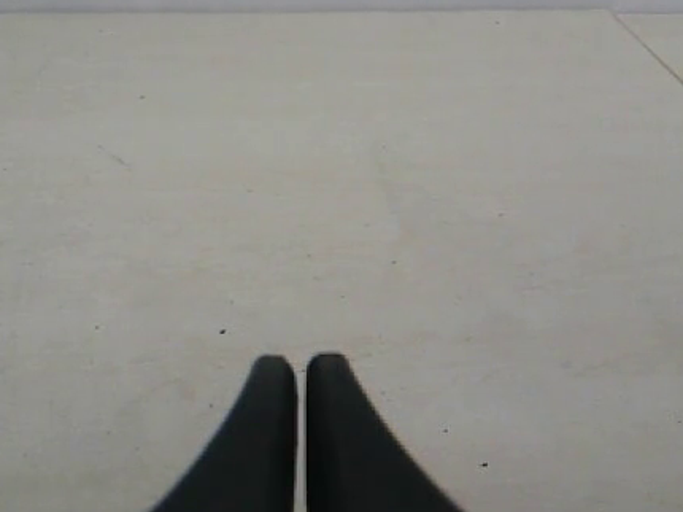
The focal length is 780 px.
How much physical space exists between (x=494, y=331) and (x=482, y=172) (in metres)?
0.139

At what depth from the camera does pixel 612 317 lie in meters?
0.394

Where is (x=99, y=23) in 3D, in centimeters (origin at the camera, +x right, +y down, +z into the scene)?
(-19.8, -19.1, 62.5)

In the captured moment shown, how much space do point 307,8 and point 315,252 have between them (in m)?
0.311

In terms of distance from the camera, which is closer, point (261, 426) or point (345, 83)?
point (261, 426)

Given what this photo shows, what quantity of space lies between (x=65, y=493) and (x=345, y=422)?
0.238 m

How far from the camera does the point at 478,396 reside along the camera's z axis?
349 millimetres

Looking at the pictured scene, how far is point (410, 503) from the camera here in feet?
0.258

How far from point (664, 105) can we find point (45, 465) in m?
0.478

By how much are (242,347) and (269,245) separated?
0.244ft

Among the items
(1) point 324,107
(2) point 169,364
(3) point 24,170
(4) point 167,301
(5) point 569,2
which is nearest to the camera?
(2) point 169,364

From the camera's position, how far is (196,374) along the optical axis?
1.136 ft

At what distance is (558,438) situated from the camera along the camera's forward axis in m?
0.335

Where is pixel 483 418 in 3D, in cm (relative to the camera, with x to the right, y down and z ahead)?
(6.0, 6.8, 34.0)

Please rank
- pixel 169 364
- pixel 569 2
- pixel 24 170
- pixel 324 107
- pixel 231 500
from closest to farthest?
pixel 231 500 < pixel 169 364 < pixel 24 170 < pixel 324 107 < pixel 569 2

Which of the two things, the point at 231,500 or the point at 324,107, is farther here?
the point at 324,107

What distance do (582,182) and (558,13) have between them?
27.4 cm

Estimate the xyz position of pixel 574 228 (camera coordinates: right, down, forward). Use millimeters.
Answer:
(131, -16, 449)

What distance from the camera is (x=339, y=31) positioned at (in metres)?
0.643

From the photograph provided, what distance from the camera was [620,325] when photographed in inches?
15.37

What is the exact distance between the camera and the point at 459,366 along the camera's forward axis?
0.362m

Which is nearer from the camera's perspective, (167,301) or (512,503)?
(512,503)

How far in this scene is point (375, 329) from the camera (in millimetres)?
376
